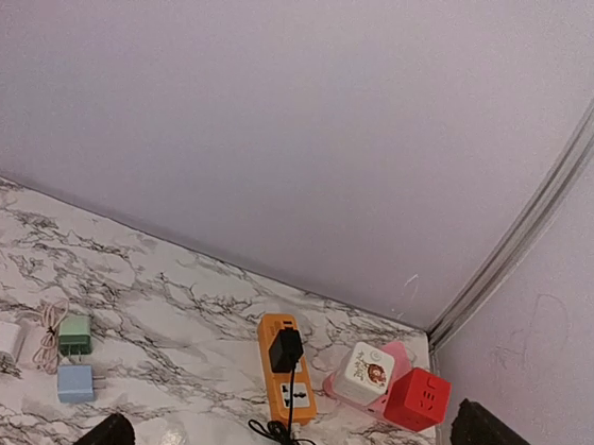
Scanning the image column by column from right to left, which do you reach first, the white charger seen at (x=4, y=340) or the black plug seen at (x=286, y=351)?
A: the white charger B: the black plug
B: the black plug
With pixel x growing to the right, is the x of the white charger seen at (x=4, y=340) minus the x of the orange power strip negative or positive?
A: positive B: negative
B: negative
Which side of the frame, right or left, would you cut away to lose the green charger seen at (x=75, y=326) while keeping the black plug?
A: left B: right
A: left
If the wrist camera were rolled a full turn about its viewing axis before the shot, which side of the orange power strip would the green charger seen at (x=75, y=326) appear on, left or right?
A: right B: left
B: left
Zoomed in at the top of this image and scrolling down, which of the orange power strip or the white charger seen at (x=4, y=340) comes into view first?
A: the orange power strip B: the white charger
B: the white charger
